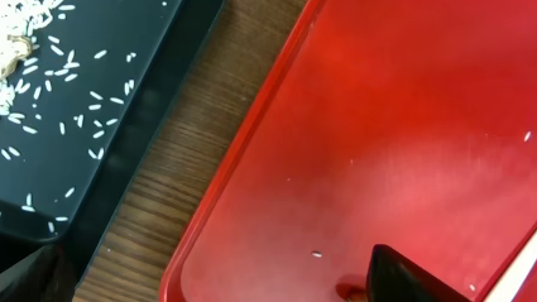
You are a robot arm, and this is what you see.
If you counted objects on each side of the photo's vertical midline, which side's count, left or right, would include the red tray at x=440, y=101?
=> right
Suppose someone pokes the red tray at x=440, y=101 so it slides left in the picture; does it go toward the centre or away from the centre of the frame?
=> toward the centre
